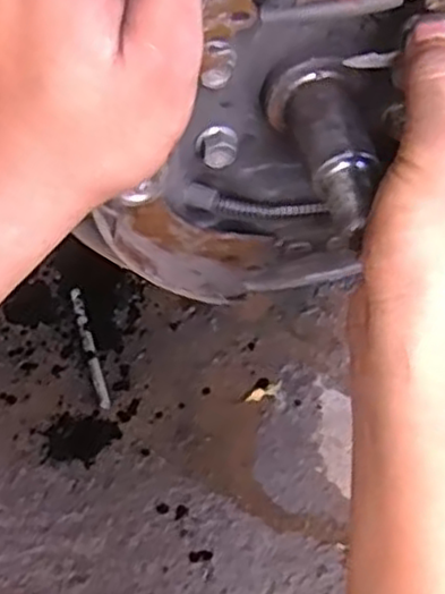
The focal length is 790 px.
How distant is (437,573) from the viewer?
0.23 meters

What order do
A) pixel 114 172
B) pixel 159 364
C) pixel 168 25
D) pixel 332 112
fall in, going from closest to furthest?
pixel 168 25 < pixel 114 172 < pixel 332 112 < pixel 159 364

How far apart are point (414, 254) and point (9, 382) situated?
2.119 feet

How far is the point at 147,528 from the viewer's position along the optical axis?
734 millimetres

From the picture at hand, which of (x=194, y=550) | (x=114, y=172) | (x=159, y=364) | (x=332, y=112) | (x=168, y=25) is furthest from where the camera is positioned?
(x=159, y=364)

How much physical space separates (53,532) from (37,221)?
55.8 centimetres

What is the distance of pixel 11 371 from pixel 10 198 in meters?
0.62

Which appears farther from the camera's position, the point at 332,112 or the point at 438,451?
the point at 332,112

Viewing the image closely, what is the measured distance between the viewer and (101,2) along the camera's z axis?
0.701 feet

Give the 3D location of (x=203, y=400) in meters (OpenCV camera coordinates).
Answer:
(-0.019, 0.104, 0.793)

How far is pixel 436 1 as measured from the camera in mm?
271

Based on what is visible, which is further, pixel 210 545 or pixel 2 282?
pixel 210 545

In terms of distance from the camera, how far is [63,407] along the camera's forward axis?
80.2cm

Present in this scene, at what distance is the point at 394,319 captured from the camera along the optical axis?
24.7 cm

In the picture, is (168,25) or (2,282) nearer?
(168,25)

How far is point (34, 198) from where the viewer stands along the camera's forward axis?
23.6 centimetres

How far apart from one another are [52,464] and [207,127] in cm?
51.9

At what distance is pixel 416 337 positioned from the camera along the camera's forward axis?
24.3 cm

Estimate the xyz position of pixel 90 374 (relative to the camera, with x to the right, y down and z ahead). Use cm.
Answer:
(-13.6, 7.9, 81.5)

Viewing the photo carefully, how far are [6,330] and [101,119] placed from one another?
2.149 feet

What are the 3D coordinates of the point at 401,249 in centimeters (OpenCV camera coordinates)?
(5.6, -1.5, 24.5)

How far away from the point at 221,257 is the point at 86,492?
456mm

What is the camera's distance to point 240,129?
341mm
